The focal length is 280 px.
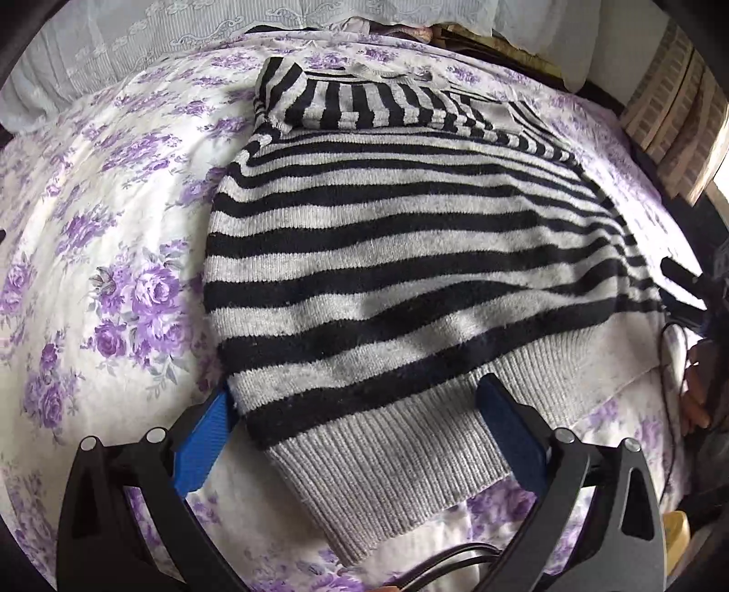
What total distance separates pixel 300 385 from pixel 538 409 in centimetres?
10.5

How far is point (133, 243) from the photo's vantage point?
0.118m

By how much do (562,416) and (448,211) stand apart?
13.0 cm

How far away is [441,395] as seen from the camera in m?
0.105

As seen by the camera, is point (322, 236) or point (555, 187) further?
point (555, 187)

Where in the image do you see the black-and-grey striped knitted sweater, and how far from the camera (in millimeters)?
(410, 255), 140 millimeters

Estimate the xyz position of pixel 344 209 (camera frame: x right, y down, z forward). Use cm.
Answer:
(-0.9, -5.0, 15.1)

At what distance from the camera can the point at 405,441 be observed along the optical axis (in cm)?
9.5

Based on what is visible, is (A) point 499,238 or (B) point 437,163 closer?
(A) point 499,238

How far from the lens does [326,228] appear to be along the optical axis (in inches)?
5.67

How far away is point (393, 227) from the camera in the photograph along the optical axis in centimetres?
14.7

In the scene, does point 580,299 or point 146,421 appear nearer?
point 146,421

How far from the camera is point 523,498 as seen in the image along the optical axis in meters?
0.090

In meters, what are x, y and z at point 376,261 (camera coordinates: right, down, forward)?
(0.007, -0.019, 0.137)

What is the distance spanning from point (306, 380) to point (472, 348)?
71mm

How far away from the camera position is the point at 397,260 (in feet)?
0.454

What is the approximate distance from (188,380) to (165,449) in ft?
0.148

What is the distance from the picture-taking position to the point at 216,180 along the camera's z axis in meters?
0.158
